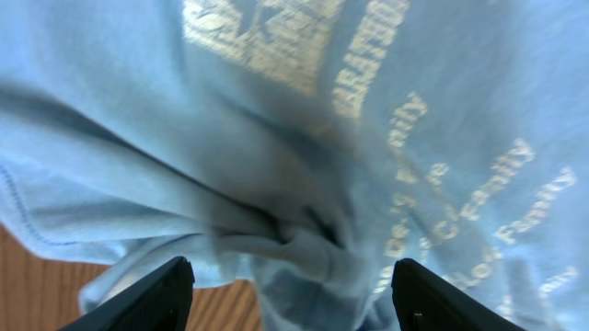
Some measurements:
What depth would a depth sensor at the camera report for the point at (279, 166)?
128 millimeters
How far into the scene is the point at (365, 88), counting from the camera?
112 millimeters
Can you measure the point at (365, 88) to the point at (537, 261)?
107 millimeters
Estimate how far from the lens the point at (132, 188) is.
131 millimeters
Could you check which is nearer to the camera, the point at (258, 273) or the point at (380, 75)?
The point at (380, 75)
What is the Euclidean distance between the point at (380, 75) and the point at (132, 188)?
114 millimeters
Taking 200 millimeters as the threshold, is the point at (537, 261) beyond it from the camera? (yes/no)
No
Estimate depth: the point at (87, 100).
118 millimeters
